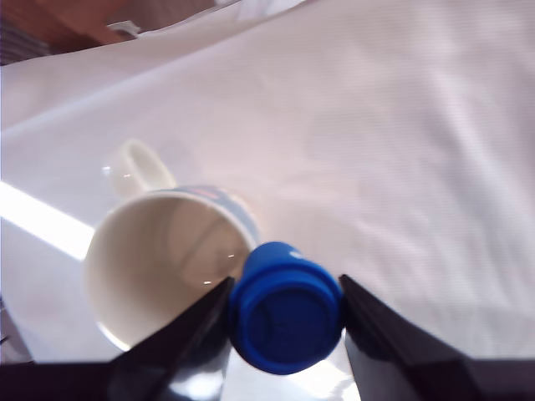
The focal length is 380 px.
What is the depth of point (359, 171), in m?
0.24
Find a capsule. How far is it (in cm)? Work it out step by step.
Position in the image: (285, 317)
Edge pixels: (258, 369), (311, 262)
Span in the image = √((311 - 258)² + (369 - 262)²) = 119 px
Actual span ≈ 3.3 cm
Depth = focal length × actual span / span in the image = 380 × 3.3 / 119 = 10.5 cm
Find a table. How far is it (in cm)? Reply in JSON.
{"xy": [376, 134], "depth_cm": 24.0}
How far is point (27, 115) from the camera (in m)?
0.24
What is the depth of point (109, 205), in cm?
25.1
